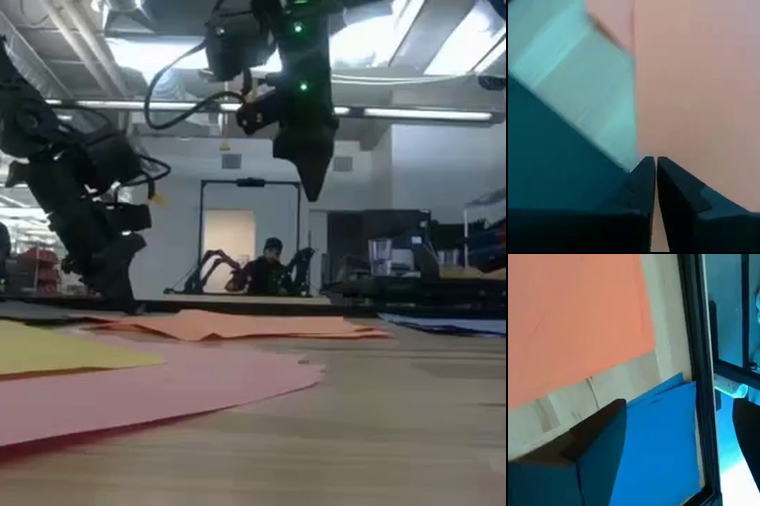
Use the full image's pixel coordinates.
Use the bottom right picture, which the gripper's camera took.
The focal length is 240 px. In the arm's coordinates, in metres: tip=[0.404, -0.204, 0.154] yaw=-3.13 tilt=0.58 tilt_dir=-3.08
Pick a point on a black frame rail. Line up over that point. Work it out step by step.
Black frame rail: at (697, 349)
Spot straight below the gripper: (578, 344)
Error right in the picture ≈ 0.159 m
Error up in the picture ≈ -0.026 m
Picture right, in the arm's axes = (cos(yaw), sin(yaw)) = (cos(-3.13), sin(-3.13)) = (-1.000, -0.012)
Picture up, in the arm's axes = (-sin(yaw), cos(yaw)) = (0.012, -1.000)
Move = error right × picture right + error up × picture up = 0.159 × (-1.000, -0.012) + (-0.026) × (0.012, -1.000) = (-0.159, 0.024) m
New position = tip + move = (0.404, -0.204) + (-0.159, 0.024) = (0.245, -0.180) m
Length of the move = √((-0.159)² + 0.024²) = 0.161 m
Lined up before moving (within 0.02 m)? 0.161 ≥ 0.02, so no
